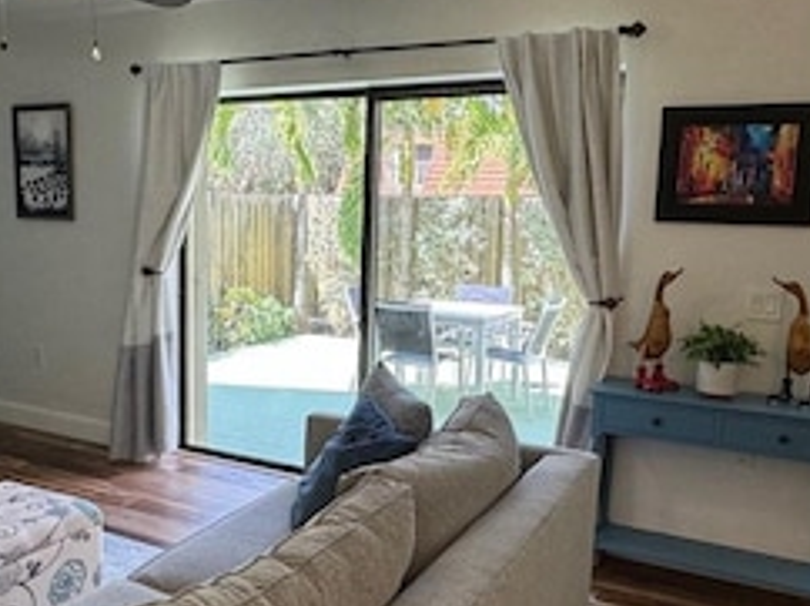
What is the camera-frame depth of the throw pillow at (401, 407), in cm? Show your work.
Edge pixels: (366, 375), (431, 434)
Physical size parallel to the image plane ~ 24.0 cm
Apparent size = sqrt((431 - 366)**2 + (434 - 375)**2) = 88 px
Focal length ~ 850 px
Depth = focal length * physical size / apparent size = 850 * 24.0 / 88 = 231.8 cm
